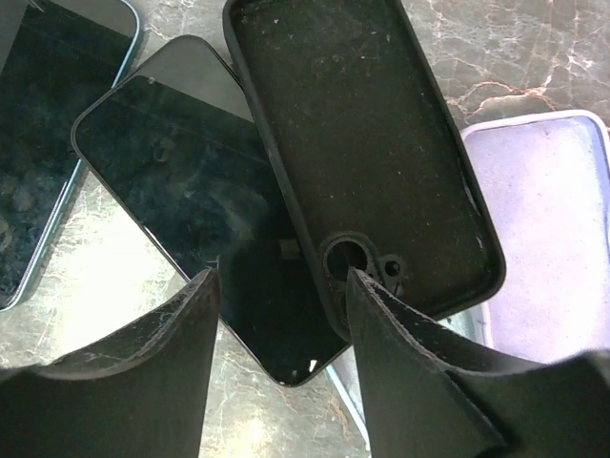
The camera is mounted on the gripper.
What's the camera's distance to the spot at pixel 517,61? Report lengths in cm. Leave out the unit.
19.5
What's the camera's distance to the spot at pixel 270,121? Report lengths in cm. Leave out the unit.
16.7
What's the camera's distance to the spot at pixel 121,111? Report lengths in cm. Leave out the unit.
16.6
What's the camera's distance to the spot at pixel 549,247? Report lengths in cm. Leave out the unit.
19.9
